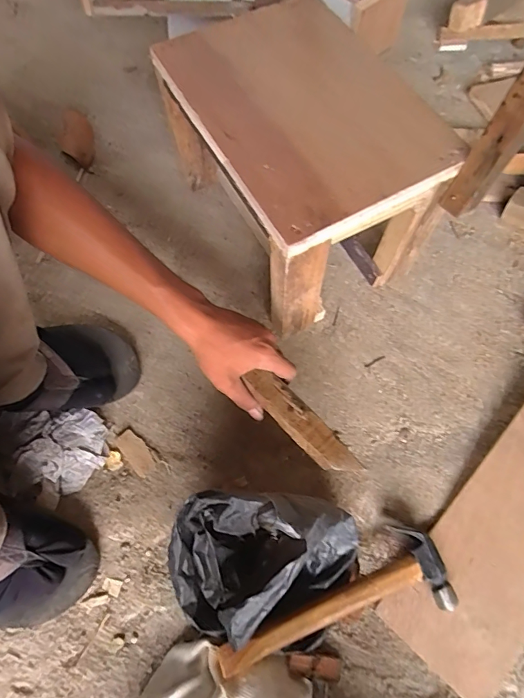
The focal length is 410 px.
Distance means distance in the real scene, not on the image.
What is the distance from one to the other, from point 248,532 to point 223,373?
161 mm

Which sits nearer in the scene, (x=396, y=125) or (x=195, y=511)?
(x=195, y=511)

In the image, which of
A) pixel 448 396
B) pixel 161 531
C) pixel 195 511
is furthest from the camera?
pixel 448 396

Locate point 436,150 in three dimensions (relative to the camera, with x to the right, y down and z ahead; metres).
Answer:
(0.177, -0.201, 0.413)

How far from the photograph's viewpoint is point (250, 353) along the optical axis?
0.422 m

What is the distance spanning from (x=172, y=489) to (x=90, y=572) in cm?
11.8

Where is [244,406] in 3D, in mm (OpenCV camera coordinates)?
(-19, 63, 454)

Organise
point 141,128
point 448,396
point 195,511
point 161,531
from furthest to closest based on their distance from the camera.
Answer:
point 141,128 > point 448,396 > point 161,531 > point 195,511

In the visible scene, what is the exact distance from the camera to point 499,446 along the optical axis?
50.1 cm

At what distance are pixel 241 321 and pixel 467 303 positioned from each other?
0.353m

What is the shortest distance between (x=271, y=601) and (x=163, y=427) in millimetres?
235

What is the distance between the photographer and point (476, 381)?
21.36 inches

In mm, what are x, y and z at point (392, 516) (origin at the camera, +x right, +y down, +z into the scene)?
(152, 196, 486)

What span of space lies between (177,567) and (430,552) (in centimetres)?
26.5

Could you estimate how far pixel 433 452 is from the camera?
514mm

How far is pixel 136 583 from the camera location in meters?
0.472

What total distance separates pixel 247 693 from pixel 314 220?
0.455m

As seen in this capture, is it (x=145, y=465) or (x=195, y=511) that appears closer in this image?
(x=195, y=511)

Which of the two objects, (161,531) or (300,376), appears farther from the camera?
(300,376)

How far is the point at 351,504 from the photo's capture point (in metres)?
0.489

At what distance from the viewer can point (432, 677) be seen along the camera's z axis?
0.439m

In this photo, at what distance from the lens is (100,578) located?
473 mm

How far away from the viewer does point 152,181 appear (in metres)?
0.669
